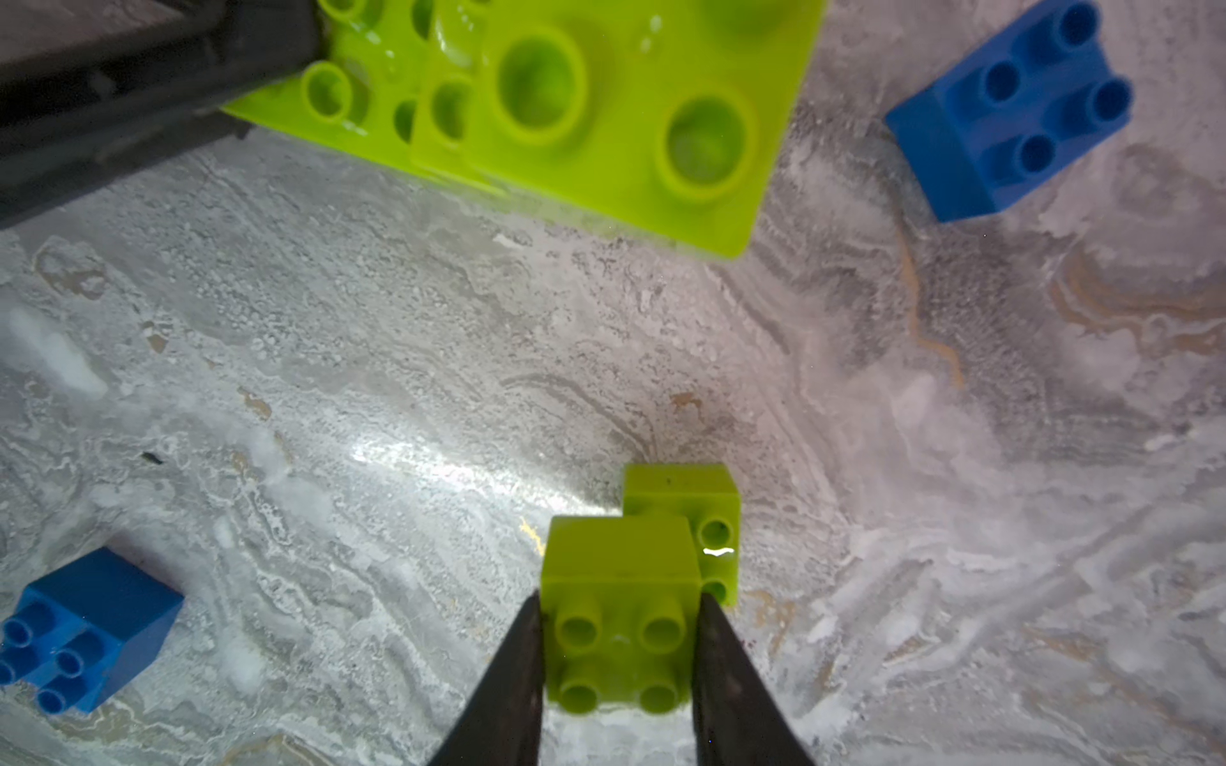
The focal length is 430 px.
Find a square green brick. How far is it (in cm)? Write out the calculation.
Position in the image: (619, 576)
Edge pixels: (542, 615), (697, 613)
Size in the image = sqrt((697 - 542)^2 + (615 - 613)^2) = 155 px
Real size: about 3.1 cm
Depth = focal length * real size / size in the image = 430 * 3.1 / 155 = 8.6 cm
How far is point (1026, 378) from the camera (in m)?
0.125
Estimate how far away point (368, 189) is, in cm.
12.1
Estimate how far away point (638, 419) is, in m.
0.131
